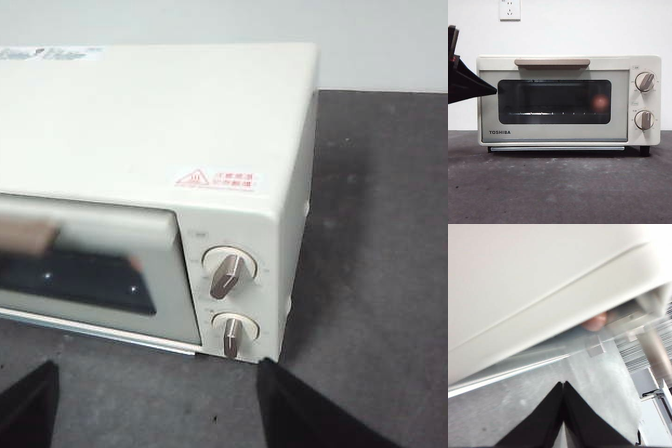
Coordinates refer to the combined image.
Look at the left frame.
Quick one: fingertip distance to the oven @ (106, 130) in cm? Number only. 27.4
